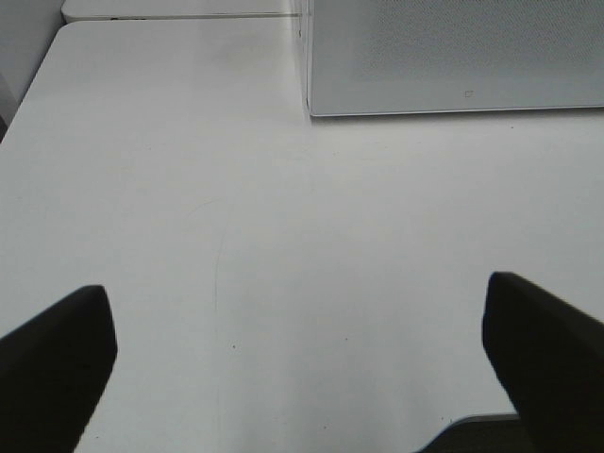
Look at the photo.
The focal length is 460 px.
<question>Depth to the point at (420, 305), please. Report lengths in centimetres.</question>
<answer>40.8 cm or so.</answer>
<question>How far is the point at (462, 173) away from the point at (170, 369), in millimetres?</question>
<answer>My estimate is 355 mm.</answer>
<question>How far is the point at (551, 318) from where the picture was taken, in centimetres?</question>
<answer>It's about 9.4 cm away.</answer>
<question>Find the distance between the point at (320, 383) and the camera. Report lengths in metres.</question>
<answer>Close to 0.364 m.</answer>
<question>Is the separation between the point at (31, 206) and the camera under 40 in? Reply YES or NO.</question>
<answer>YES</answer>
